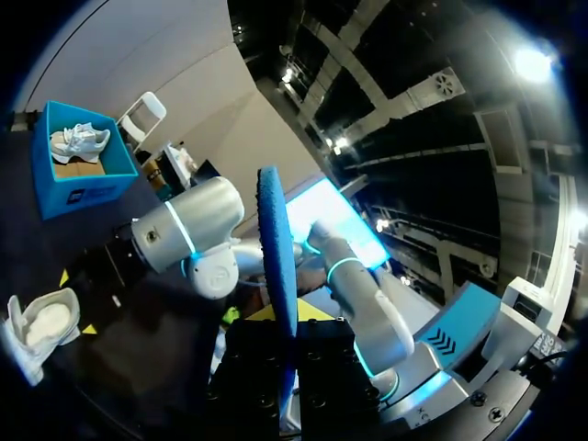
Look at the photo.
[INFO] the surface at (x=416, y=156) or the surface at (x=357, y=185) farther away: The surface at (x=357, y=185).
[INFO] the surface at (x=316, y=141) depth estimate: 6.57 meters.
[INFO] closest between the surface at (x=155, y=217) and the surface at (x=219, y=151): The surface at (x=155, y=217).
